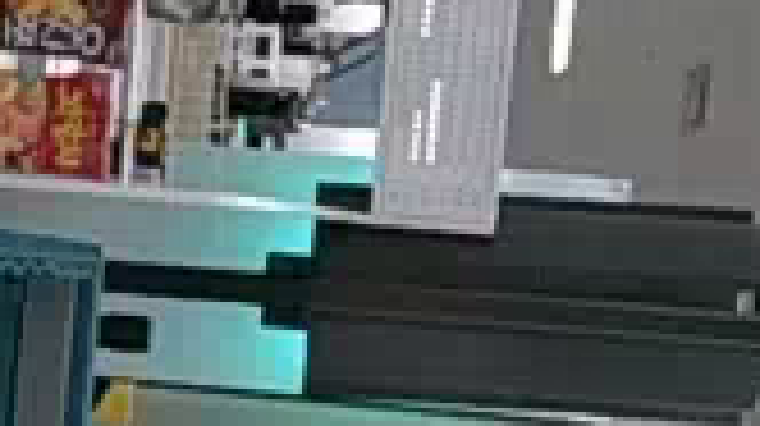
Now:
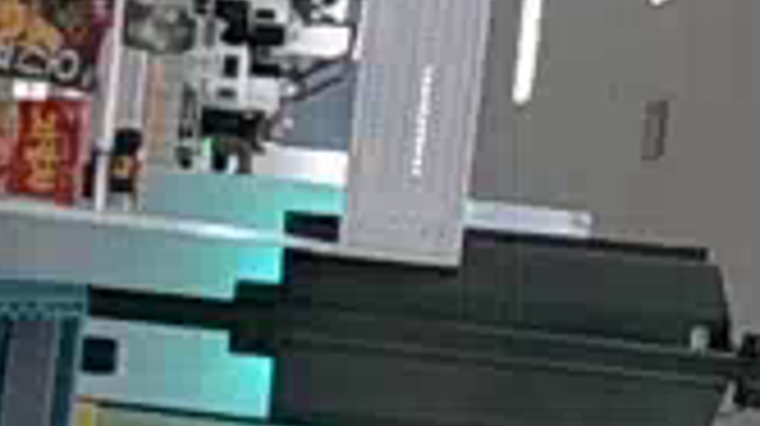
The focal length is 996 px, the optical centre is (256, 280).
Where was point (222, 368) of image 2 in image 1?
[257, 343]
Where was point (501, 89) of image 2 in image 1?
[536, 57]
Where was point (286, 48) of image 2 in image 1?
[318, 26]
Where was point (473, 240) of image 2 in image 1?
[509, 207]
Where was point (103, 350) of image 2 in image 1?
[135, 328]
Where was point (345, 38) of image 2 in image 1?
[378, 15]
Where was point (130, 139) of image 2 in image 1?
[156, 112]
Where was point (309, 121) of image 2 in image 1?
[343, 99]
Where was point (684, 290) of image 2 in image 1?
[728, 254]
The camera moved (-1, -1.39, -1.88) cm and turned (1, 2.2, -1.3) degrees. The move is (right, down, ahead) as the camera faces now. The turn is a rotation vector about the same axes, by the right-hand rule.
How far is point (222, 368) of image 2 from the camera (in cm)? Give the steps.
Same point in image 1: (257, 343)
Lens distortion: small
Without the rotation = (257, 343) rotated by (-1, -2.2, 1.3) degrees = (217, 360)
Parallax in y = 360 - 368 = -8 px, too small to triangulate
Estimated depth ~ 227.8 cm
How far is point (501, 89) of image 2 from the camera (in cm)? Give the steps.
Same point in image 1: (536, 57)
Lens distortion: small
Without the rotation = (536, 57) rotated by (-1, -2.2, 1.3) degrees = (499, 83)
Parallax in y = 83 - 89 = -6 px, too small to triangulate
Estimated depth ~ 553.2 cm
